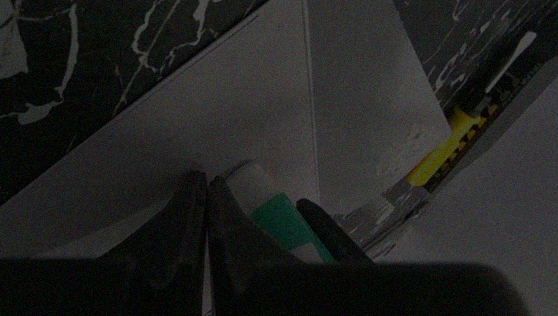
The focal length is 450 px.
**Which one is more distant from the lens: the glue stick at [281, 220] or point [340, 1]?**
The glue stick at [281, 220].

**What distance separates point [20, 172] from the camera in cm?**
~9.1 centimetres.

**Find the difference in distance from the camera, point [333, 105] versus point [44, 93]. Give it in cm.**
~9.6 centimetres.

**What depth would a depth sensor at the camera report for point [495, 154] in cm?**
~72.7 centimetres.

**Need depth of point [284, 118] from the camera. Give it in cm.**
~15.6 centimetres.

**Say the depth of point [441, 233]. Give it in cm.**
~82.1 centimetres.

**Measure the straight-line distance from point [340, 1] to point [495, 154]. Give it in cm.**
~67.2 centimetres.

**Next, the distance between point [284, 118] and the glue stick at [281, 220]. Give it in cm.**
~3.5 centimetres.

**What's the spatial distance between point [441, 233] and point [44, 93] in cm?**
~81.9 centimetres.

